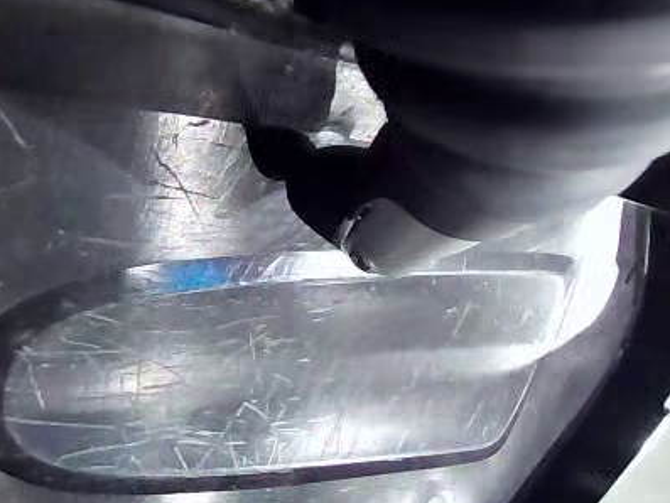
nearest pick (pixel <522, 102>, pixel <117, 404>) - pixel <522, 102>
pixel <556, 105> depth (from camera) - 52 mm
camera depth of pixel <299, 223> - 129 mm
lens-to-pixel <196, 436> distance - 135 mm
pixel <191, 184> distance from lens - 114 mm
pixel <167, 431> camera distance - 132 mm
